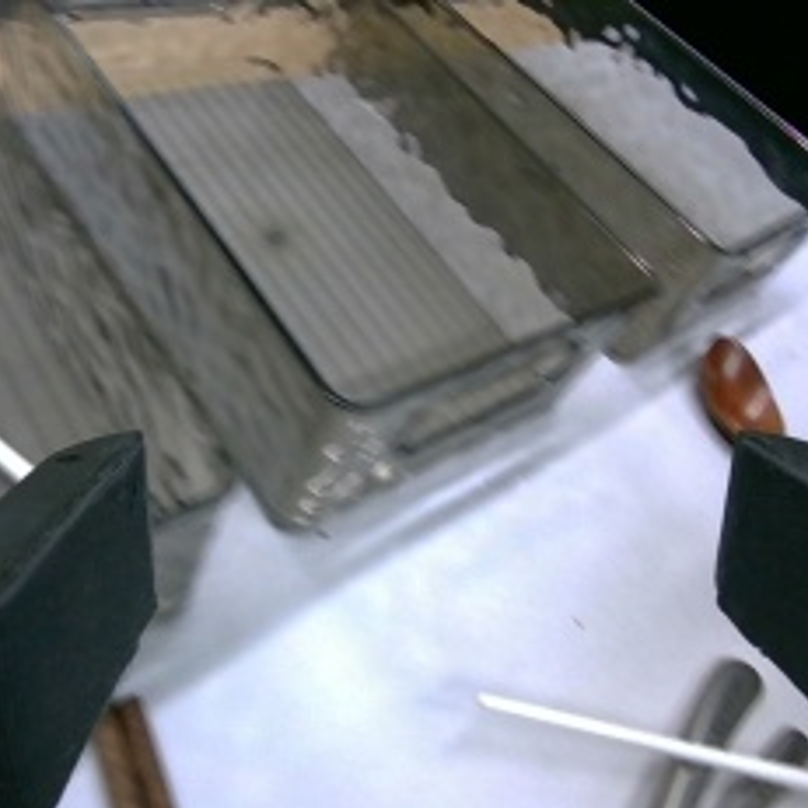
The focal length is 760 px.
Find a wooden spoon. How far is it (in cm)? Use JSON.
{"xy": [736, 393], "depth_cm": 35.7}
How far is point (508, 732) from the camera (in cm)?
24.5
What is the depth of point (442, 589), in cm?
26.8
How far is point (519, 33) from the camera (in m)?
0.51
